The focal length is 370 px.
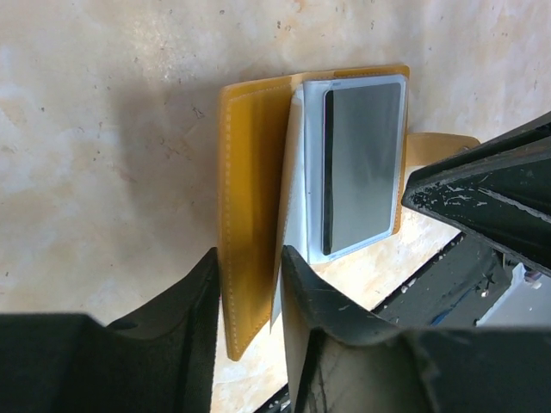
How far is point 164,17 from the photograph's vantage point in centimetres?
13.3

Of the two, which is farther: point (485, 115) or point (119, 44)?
point (485, 115)

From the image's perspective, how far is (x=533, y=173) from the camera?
0.168 meters

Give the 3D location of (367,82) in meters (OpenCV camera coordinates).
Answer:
(0.045, -0.062, 0.187)

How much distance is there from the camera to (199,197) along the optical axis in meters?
0.162

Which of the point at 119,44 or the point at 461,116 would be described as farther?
the point at 461,116

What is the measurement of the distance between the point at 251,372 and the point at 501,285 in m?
0.294

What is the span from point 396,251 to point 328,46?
0.499ft

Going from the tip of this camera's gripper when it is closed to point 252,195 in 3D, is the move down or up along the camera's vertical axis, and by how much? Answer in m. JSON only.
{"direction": "up", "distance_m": 0.023}

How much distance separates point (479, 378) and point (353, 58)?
0.616 feet

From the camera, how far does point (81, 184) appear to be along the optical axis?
0.131 m

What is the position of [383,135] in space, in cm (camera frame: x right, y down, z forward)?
(5.8, -3.8, 20.4)

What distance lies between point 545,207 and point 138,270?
0.181 metres

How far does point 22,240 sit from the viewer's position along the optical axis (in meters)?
0.125

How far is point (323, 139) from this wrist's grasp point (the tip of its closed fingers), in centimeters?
6.6

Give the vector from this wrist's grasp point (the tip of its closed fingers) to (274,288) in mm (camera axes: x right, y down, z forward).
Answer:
(9, 16, 10)

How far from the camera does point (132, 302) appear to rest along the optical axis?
6.15 inches

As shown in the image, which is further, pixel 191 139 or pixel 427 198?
pixel 427 198

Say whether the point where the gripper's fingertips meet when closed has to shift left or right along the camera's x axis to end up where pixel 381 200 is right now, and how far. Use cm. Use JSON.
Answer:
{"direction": "right", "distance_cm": 7.0}

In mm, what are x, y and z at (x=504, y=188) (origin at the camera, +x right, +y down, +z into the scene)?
(105, -8, 177)

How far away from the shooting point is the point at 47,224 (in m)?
0.128

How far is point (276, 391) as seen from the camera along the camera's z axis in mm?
234

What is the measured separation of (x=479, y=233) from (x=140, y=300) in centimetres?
16.4

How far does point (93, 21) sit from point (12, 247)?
82mm

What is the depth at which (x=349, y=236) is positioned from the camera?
0.208 meters

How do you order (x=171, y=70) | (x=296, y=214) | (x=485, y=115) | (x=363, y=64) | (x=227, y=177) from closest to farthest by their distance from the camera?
(x=227, y=177)
(x=171, y=70)
(x=296, y=214)
(x=363, y=64)
(x=485, y=115)

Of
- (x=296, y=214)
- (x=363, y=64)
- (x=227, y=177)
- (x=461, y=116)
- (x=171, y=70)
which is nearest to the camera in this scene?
(x=227, y=177)
